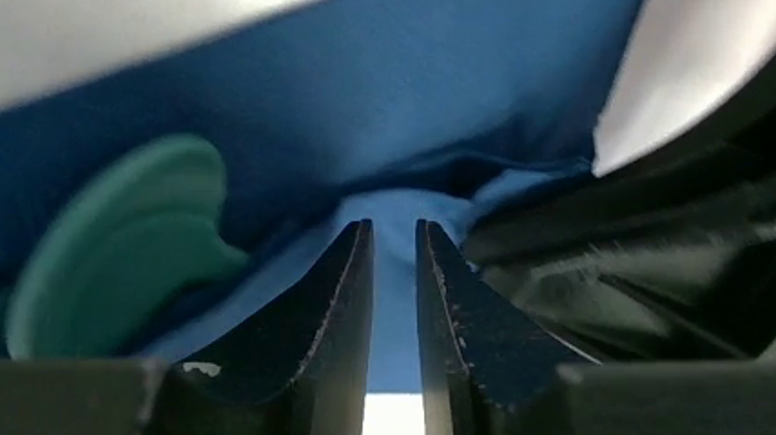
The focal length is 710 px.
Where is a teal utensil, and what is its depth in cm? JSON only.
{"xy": [115, 260], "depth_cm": 11.0}
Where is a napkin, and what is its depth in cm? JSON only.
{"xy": [414, 87], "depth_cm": 15.3}
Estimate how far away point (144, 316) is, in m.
0.12
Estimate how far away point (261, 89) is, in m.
0.12
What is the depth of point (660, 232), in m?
0.19
